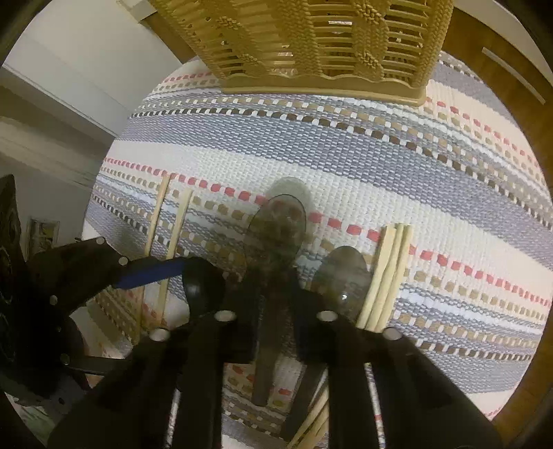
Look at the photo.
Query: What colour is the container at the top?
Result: Gold or brassy yellow
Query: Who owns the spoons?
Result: Can't tell from the photo
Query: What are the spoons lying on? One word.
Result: Cloth
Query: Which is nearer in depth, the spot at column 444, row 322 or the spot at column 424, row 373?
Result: the spot at column 424, row 373
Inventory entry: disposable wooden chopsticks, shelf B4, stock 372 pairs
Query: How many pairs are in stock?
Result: There are 372 pairs in stock.
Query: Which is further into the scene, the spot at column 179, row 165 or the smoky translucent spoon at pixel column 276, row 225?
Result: the spot at column 179, row 165
